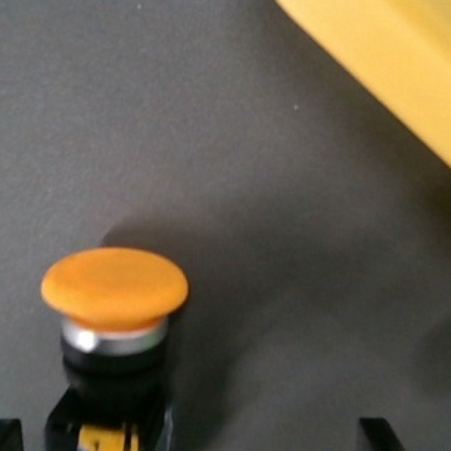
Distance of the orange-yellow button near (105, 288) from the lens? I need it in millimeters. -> 149 millimeters.
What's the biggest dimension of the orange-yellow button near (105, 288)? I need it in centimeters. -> 3.9 centimeters.
